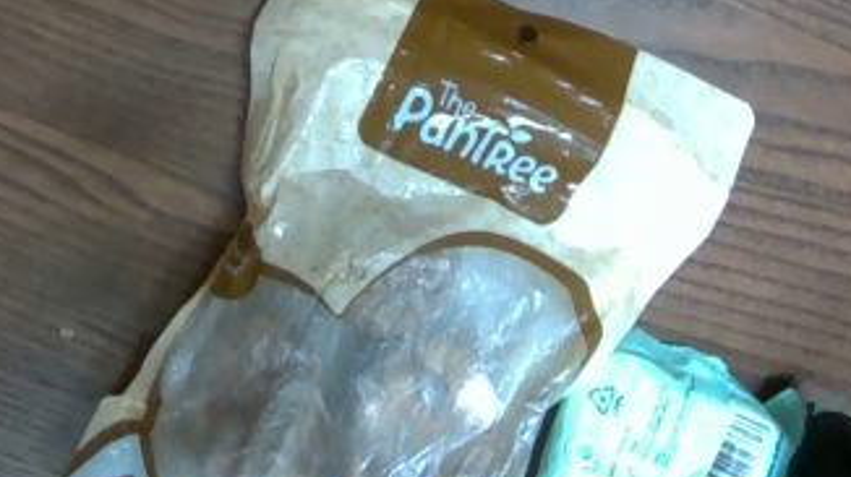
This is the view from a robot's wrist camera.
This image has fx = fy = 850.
How far is it from the fingertips to the Pantree pouch at 486,160?
Answer:
Approx. 16.3 centimetres.
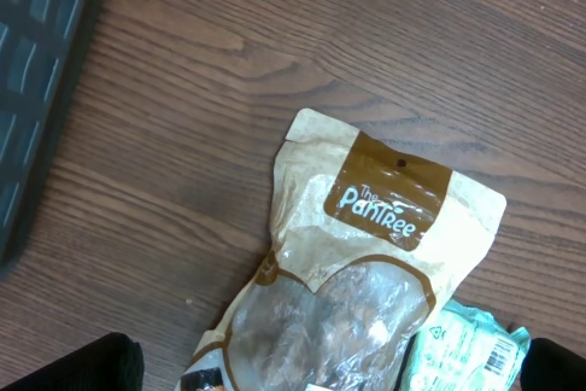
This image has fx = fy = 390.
How far is it from the fingertips to the teal packet at 466,357?
Answer:
Approx. 21.0 centimetres.
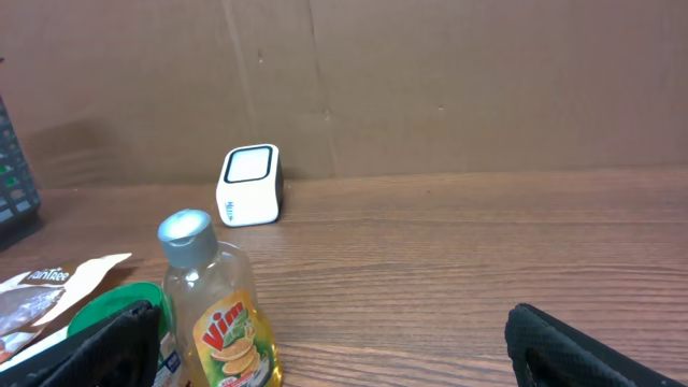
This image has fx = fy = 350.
How far is it from the fingertips to the brown Pantree pouch at 39,294?
Answer:
Approx. 44.7 centimetres.
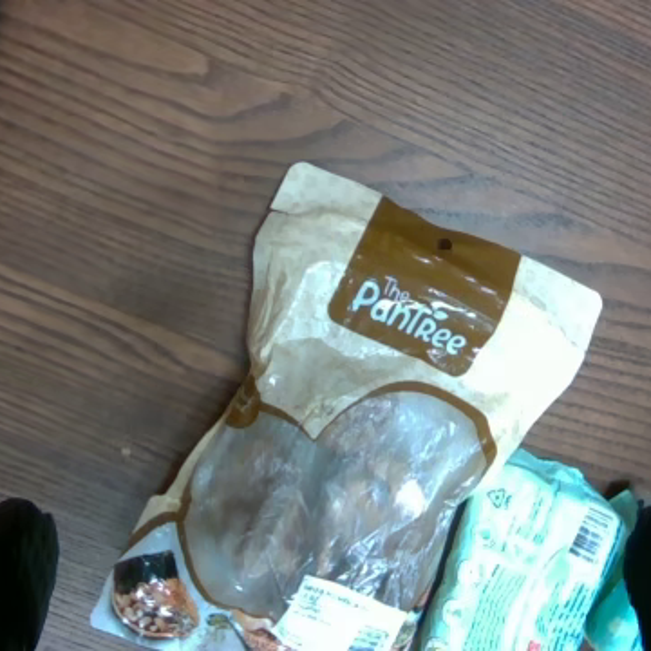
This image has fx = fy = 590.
How far is it from the fingertips to the teal packet at 537,534?
Answer:
Approx. 20.9 centimetres.
